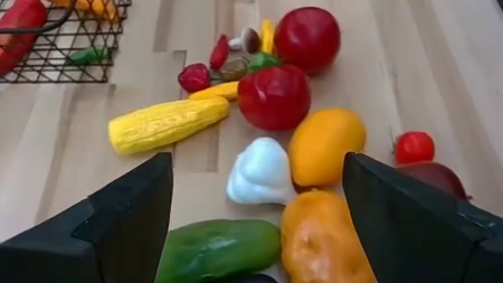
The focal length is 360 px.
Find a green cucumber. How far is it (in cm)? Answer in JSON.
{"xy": [217, 247], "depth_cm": 27.6}
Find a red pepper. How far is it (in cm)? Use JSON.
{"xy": [195, 76], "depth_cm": 38.4}
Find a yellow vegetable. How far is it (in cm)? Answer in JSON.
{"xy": [329, 135], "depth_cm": 29.5}
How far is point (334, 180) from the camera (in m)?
0.30
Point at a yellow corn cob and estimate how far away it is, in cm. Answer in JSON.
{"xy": [148, 129], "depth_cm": 34.1}
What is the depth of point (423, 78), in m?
0.37
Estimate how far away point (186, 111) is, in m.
0.35
